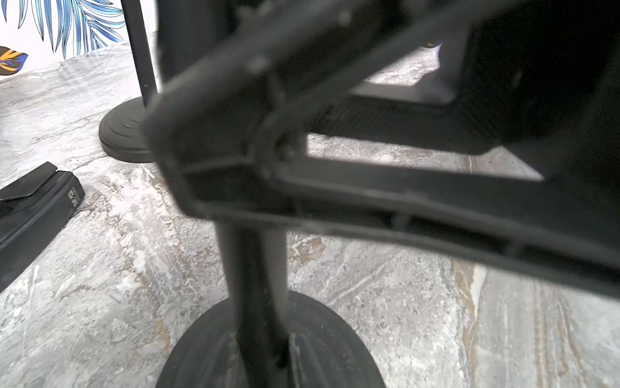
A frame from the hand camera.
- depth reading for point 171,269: 18.4 cm.
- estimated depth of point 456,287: 20.3 cm.
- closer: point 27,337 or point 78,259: Point 27,337.
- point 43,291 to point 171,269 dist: 7.8 cm.
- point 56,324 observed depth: 15.0 cm.
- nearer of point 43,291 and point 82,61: Point 43,291.
